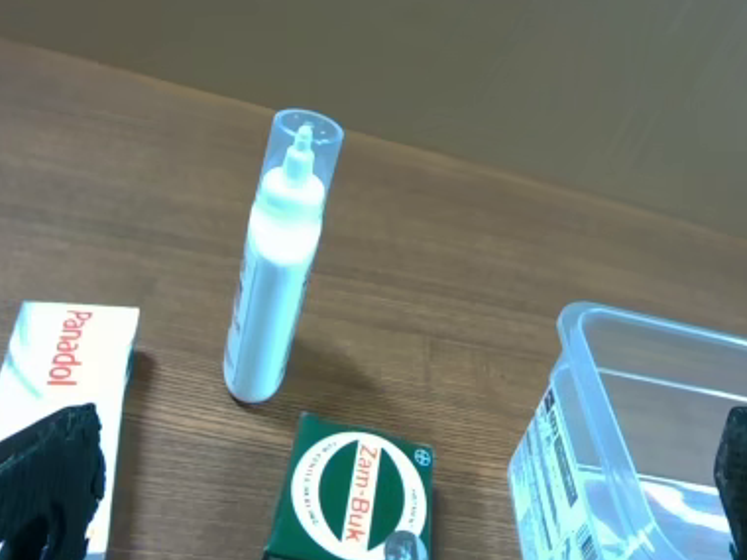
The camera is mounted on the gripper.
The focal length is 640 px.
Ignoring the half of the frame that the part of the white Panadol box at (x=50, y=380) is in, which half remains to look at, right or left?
Right.
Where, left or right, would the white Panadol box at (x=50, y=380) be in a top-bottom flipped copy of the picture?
Left.
